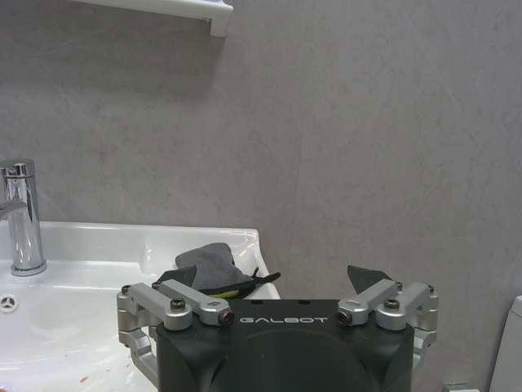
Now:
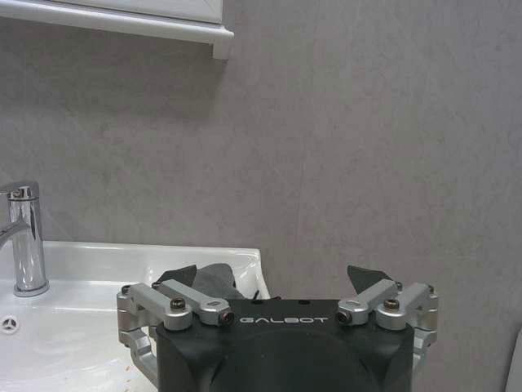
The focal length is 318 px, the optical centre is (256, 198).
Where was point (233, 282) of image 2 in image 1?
[232, 261]
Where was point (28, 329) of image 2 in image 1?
[27, 308]
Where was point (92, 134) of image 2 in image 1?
[88, 112]
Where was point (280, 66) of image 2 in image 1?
[279, 44]
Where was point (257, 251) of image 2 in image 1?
[255, 231]
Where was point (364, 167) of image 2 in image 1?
[362, 147]
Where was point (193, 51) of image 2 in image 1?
[190, 28]
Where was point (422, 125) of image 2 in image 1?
[419, 106]
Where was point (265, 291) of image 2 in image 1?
[264, 270]
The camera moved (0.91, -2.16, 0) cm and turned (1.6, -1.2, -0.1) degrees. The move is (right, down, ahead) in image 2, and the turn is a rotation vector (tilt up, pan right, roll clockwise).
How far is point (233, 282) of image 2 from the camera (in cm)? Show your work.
In image 1: (232, 261)
Lens distortion: small
With the camera's turn undone = (232, 261) rotated by (-1.6, 1.2, 0.1) degrees = (238, 270)
Parallax in y = 270 - 282 = -12 px
Pixels from centre = 270 - 198 = 72 px
Depth = (focal length × move down - pixels from centre × move ahead) / parallax = (318 × (-2.16) - 72 × 0) / (-12) = (-686.88 - 0) / (-12) = -686.88 / (-12) = 57.2 cm
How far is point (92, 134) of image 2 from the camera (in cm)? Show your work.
In image 1: (88, 112)
Lens distortion: small
With the camera's turn undone = (88, 112) rotated by (-1.6, 1.2, 0.1) degrees = (98, 122)
Parallax in y = 122 - 134 = -12 px
Pixels from centre = 122 - 198 = -76 px
Depth = (focal length × move down - pixels from centre × move ahead) / parallax = (318 × (-2.16) - (-76) × 0) / (-12) = (-686.88 - 0) / (-12) = -686.88 / (-12) = 57.2 cm
